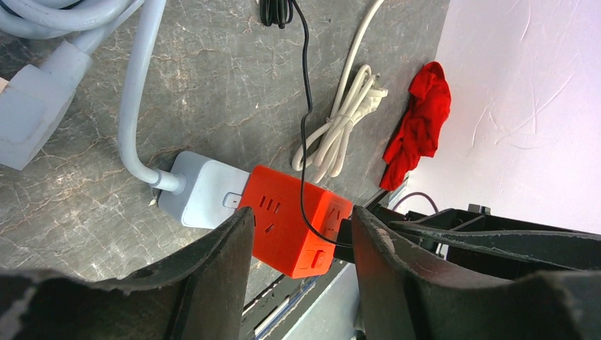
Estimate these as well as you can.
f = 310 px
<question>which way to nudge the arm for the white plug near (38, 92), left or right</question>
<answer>The answer is left.</answer>
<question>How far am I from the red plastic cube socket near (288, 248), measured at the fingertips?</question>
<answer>I'd put it at 53 millimeters.</answer>
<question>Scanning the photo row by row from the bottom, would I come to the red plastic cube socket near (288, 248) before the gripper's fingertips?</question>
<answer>Yes.</answer>
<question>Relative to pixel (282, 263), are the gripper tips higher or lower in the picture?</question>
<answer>The gripper tips are higher in the picture.</answer>
